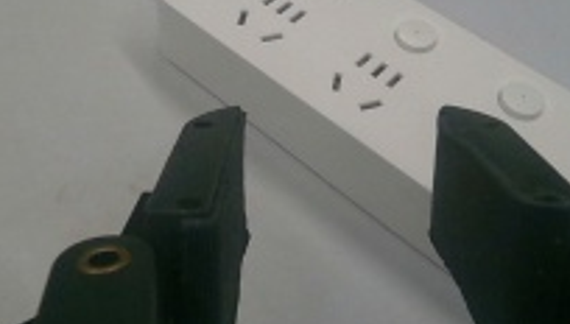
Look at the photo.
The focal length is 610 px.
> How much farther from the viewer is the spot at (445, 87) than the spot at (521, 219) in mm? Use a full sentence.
The offset in depth of the spot at (445, 87) relative to the spot at (521, 219) is 123 millimetres.
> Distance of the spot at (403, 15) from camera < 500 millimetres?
yes
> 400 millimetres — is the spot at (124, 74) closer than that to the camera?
yes
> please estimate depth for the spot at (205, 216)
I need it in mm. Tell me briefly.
The depth of the spot at (205, 216) is 75 millimetres.
